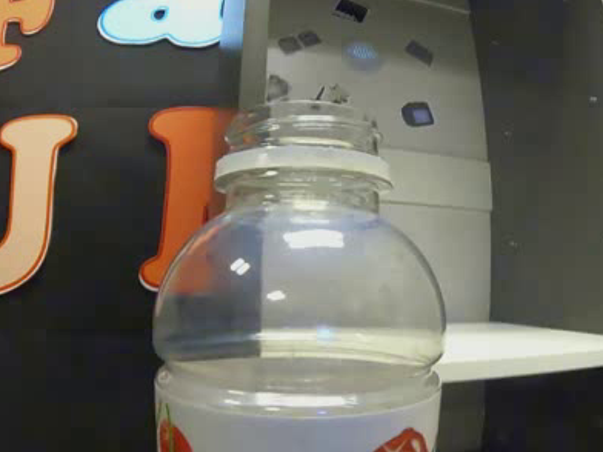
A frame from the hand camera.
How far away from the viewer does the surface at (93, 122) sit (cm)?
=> 69.3 cm.
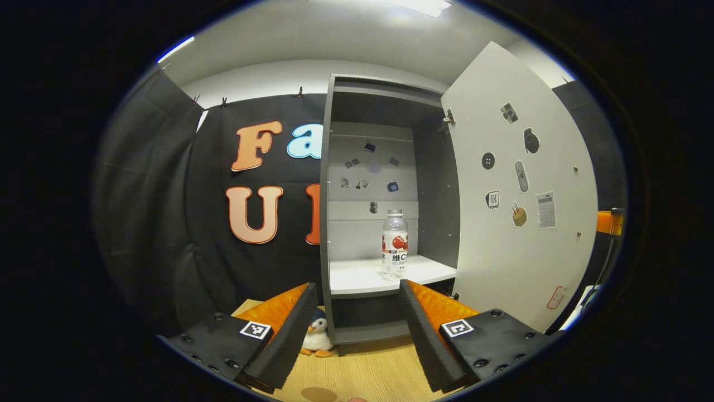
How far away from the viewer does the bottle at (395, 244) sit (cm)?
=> 40.7 cm.
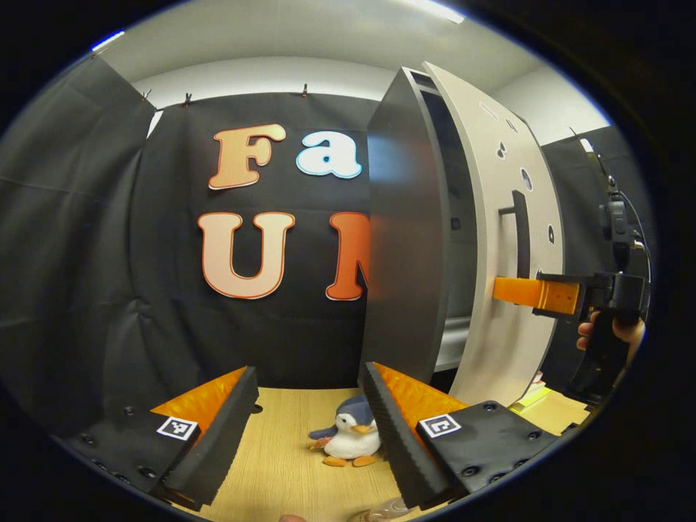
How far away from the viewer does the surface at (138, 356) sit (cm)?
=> 47.8 cm.
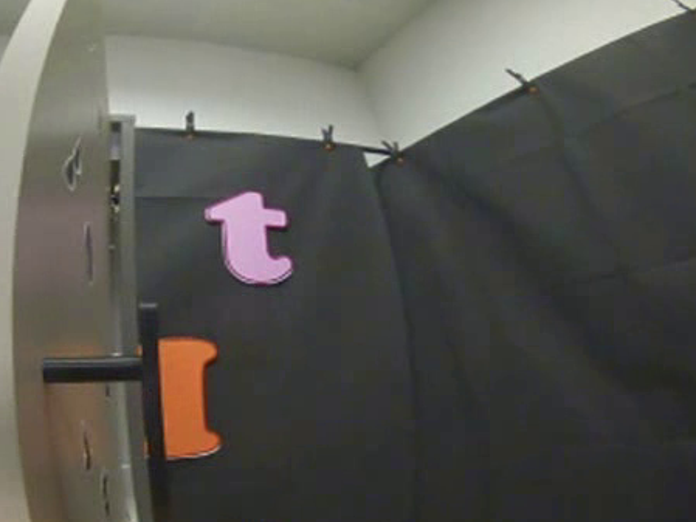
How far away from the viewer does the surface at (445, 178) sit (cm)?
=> 120.3 cm.
